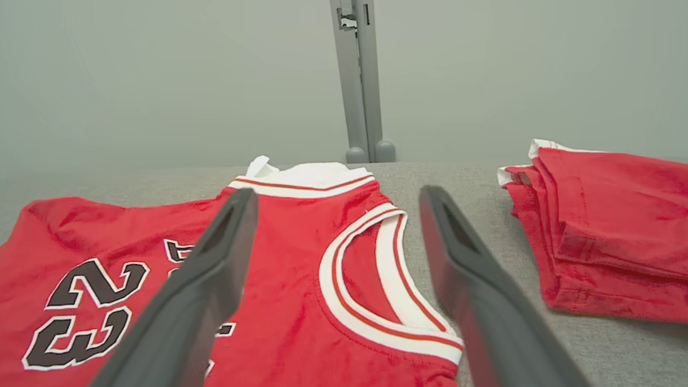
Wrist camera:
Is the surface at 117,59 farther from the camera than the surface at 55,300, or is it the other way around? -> The surface at 117,59.
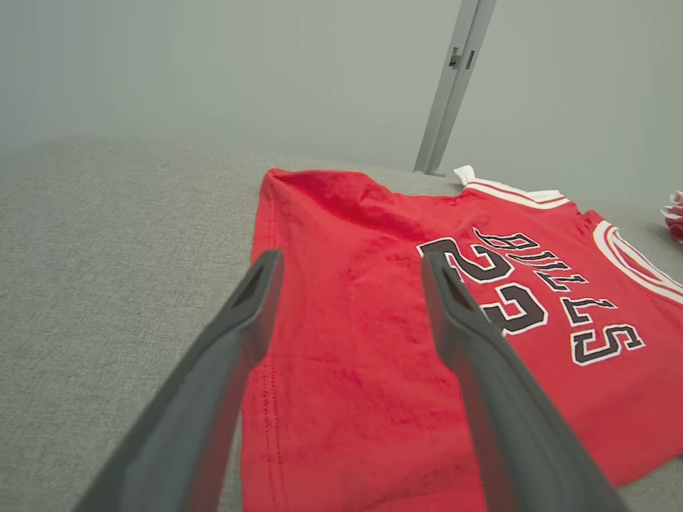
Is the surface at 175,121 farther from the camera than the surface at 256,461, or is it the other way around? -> The surface at 175,121.
